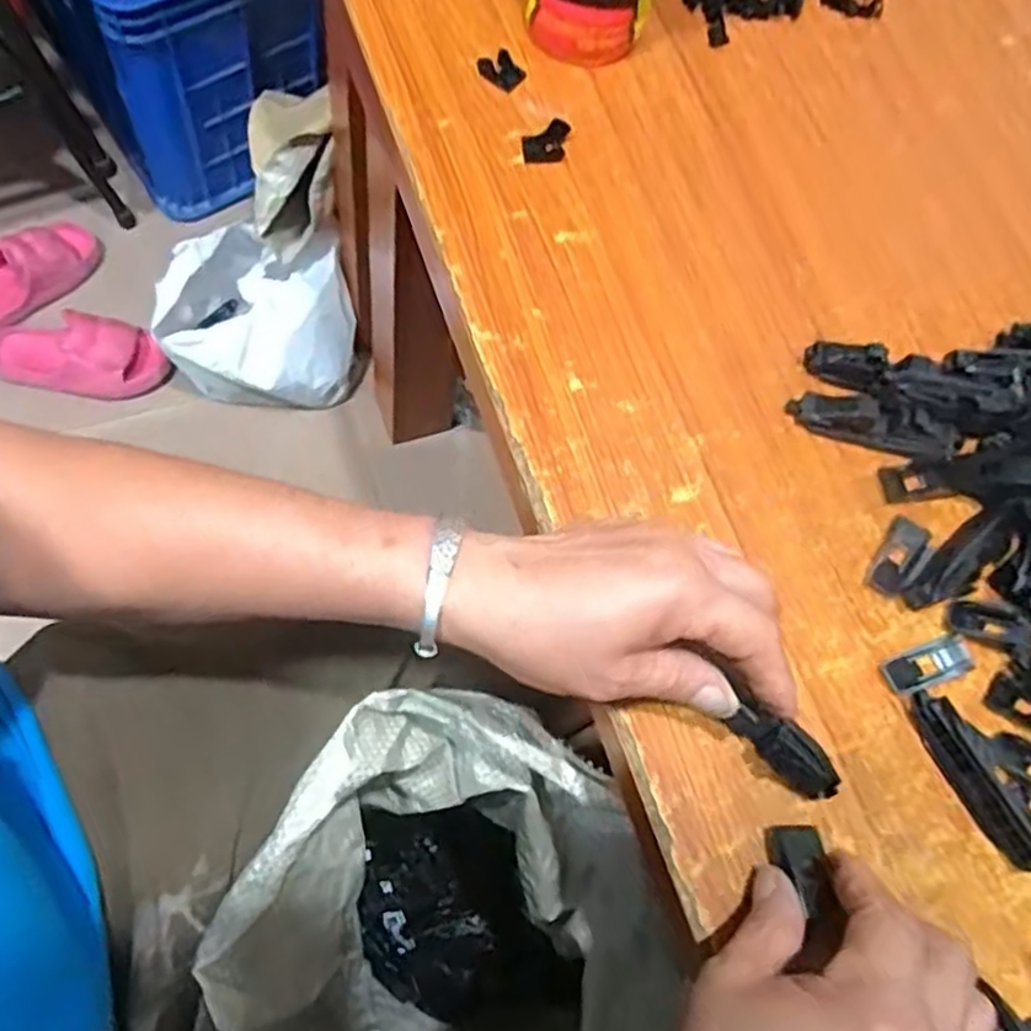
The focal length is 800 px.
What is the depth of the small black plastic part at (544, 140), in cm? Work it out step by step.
Edges: (521, 141), (567, 141)
True span ≈ 2.6 cm
Span in pixels = 567 - 521 = 46 px
Distance from the camera = focal length · true span / span in pixels = 800 · 2.6 / 46 = 45.2 cm
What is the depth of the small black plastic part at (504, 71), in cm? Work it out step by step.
Edges: (482, 57), (511, 92)
True span ≈ 2.6 cm
Span in pixels = √((511 - 482)² + (92 - 57)²) = 45 px
Distance from the camera = focal length · true span / span in pixels = 800 · 2.6 / 45 = 46.2 cm
